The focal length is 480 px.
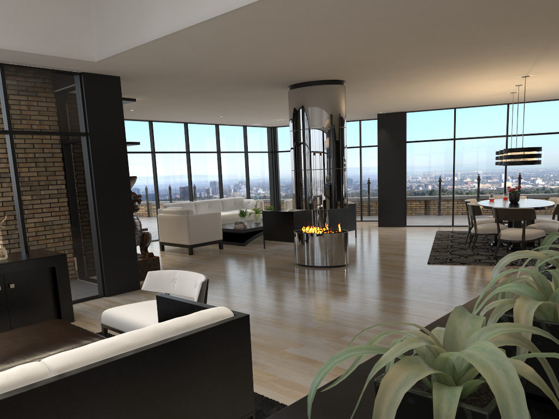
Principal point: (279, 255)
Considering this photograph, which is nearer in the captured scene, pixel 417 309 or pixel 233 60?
pixel 417 309

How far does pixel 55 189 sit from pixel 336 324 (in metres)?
3.62

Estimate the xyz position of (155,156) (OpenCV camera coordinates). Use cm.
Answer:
(-285, -228, 1107)

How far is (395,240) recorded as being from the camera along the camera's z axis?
9778 mm

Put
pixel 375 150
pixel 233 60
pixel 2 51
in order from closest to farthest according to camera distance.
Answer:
1. pixel 2 51
2. pixel 233 60
3. pixel 375 150

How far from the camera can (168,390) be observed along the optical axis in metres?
2.22

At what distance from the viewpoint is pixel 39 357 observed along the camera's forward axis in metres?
2.91

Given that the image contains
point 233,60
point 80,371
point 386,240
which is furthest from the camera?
point 386,240

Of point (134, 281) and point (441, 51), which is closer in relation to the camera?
point (441, 51)

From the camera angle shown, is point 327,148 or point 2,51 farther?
point 327,148

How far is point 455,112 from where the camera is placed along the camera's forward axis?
10991mm

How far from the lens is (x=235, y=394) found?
254cm

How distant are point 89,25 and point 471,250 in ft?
21.4

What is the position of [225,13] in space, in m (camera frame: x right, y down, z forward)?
(-0.43, -1.91, 3.81)

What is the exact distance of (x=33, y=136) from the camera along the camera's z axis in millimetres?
5419

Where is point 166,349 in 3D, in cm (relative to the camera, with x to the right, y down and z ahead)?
(-51, 43, 219)

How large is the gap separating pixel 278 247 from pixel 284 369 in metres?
5.95

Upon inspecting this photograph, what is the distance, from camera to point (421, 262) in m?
7.48

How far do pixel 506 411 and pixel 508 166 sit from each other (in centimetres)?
1166

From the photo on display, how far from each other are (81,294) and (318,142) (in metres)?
3.85

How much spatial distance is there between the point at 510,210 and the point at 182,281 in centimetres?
525

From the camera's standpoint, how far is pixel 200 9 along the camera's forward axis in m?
3.98

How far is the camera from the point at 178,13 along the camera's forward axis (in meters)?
4.17
